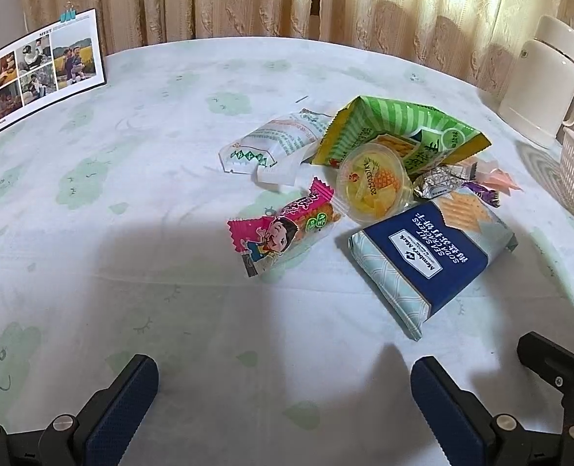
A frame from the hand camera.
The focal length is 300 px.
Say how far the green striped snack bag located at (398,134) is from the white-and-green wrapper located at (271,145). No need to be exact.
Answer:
3 in.
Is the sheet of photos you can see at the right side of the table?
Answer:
No, it's at the left.
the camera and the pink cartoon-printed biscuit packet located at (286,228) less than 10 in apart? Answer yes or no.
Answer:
Yes.
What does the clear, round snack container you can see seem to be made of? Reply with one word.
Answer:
Plastic
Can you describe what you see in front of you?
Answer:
I see a table with a pale, leaf-patterned cover and a small pile of packaged snacks on it. A sheet of photos stands at the back left, and some white items are partly in view at the right edge. My dark gripper fingers show at the bottom.
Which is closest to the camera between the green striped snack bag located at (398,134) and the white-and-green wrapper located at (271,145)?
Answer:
The green striped snack bag.
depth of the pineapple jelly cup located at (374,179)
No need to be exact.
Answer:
6 in.
